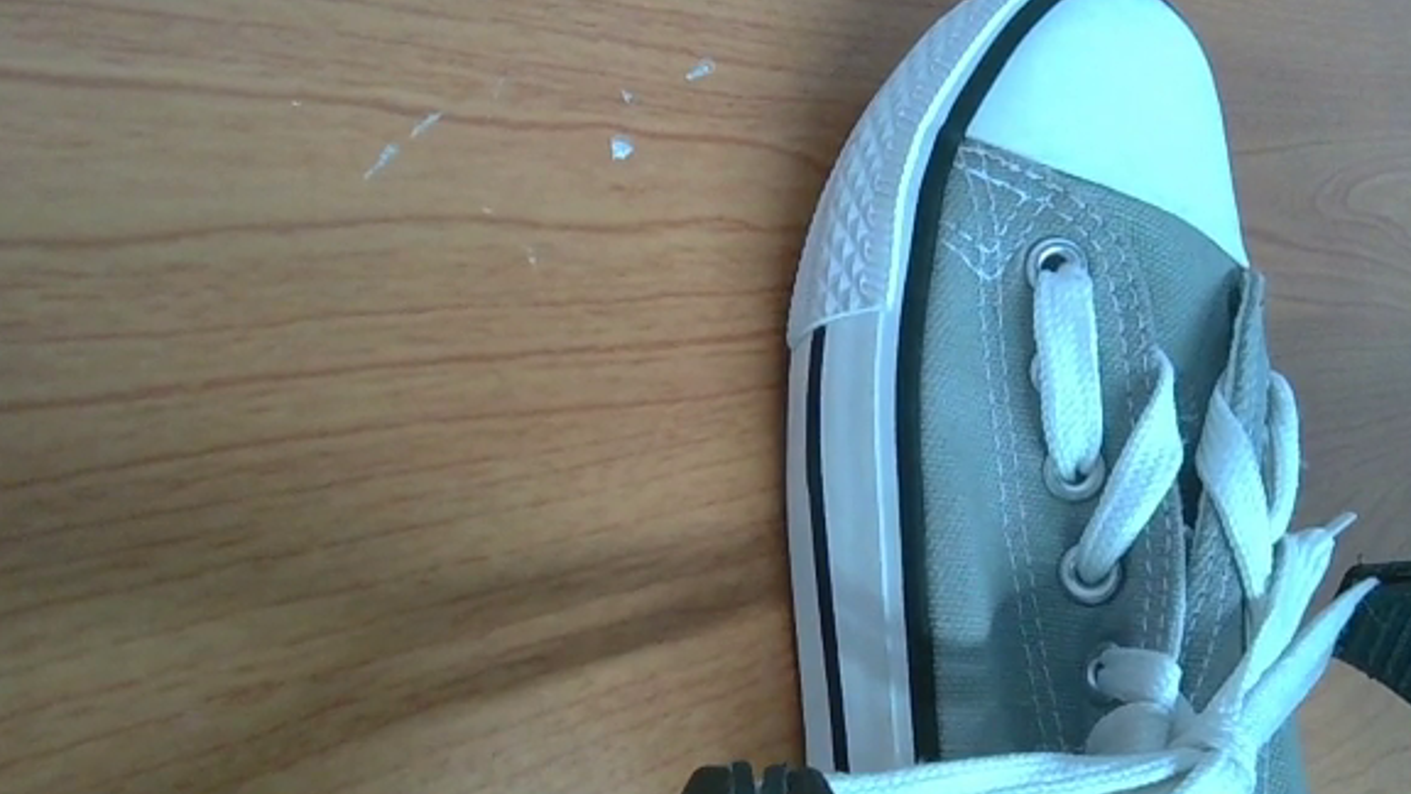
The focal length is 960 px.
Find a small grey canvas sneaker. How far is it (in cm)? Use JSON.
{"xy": [1064, 650], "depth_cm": 14.7}
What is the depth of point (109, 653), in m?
0.102
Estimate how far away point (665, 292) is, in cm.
15.2
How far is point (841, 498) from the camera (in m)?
0.147
